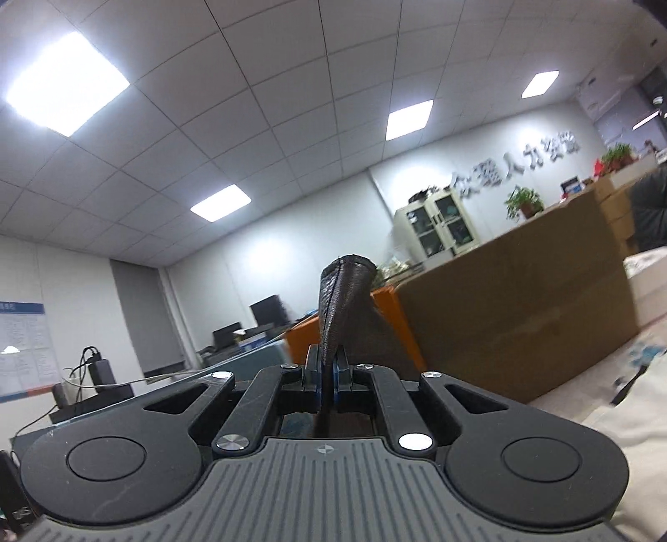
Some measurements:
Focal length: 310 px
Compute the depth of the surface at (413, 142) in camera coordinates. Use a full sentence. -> Looking through the camera, the surface at (413, 142) is about 3.75 m away.
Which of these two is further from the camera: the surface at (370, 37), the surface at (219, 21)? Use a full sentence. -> When the surface at (370, 37) and the surface at (219, 21) are compared by camera distance, the farther is the surface at (370, 37).
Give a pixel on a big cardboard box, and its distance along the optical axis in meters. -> (521, 317), 0.42 m
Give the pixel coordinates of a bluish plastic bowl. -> There isn't a bluish plastic bowl in this view.
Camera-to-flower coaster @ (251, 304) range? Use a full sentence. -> There isn't a flower coaster in this view.
